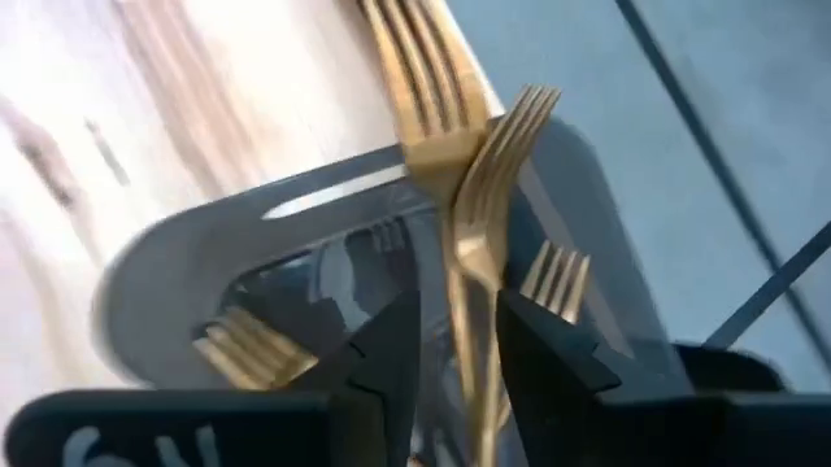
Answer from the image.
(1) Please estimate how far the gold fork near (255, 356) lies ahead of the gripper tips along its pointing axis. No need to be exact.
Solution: Approximately 4cm.
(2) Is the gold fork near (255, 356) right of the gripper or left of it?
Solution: Left.
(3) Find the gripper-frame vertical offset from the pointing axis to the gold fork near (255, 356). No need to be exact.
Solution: Down: 4cm.
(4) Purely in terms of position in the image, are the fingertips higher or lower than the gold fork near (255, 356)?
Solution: Higher.
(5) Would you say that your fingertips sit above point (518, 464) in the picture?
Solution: Yes.
